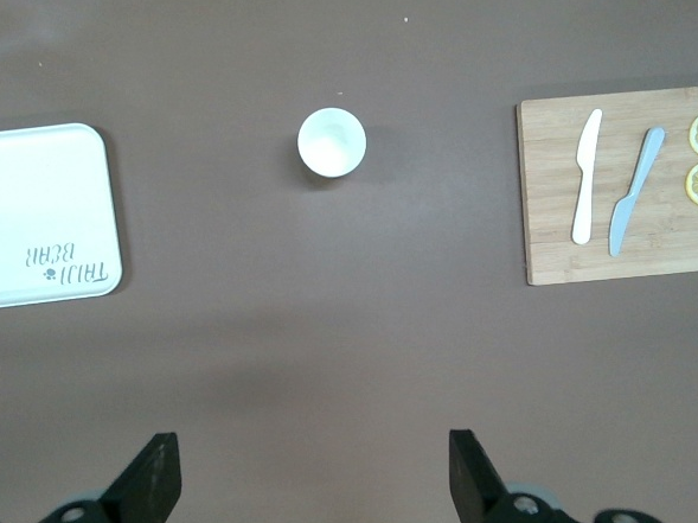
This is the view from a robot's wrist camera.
Q: Quick one: depth of the spot at pixel <601, 44> (mm)? No need to be exact.
A: About 605mm.
Q: Quick one: depth of the spot at pixel <622, 323> (mm)? No need to be exact.
A: About 618mm.
Q: Quick one: depth of the spot at pixel <21, 423> (mm)? No need to be exact.
A: About 593mm.
